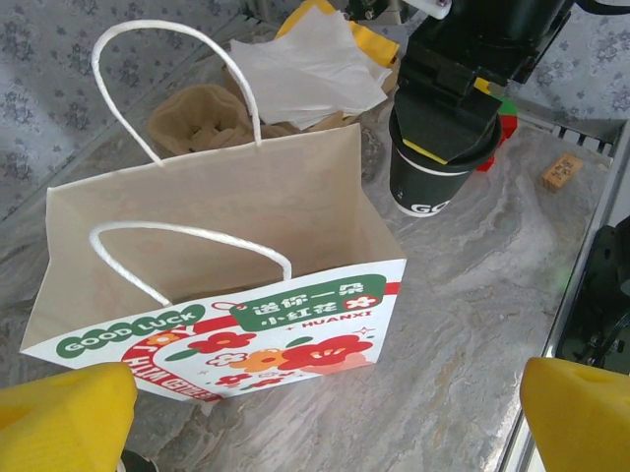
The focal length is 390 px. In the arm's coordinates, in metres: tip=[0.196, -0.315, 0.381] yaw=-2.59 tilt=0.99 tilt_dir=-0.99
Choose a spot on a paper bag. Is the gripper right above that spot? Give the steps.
Paper bag: at (226, 206)
Going straight down, the gripper lands at: (341, 447)
Offset right in the picture ≈ -0.086 m
Offset up in the picture ≈ 0.164 m
Picture right, in the arm's axes = (cos(yaw), sin(yaw)) = (cos(-2.59), sin(-2.59)) = (-0.852, -0.524)
Picture up, in the arm's axes = (-sin(yaw), cos(yaw)) = (0.524, -0.852)
Move = offset right × picture right + offset up × picture up = -0.086 × (-0.852, -0.524) + 0.164 × (0.524, -0.852) = (0.159, -0.095) m
Goal = tip + move = (0.196, -0.315) + (0.159, -0.095) = (0.355, -0.410) m
Length of the move = √(0.159² + (-0.095)²) = 0.185 m
Lined up (within 0.02 m)? 0.185 ≥ 0.02, so no
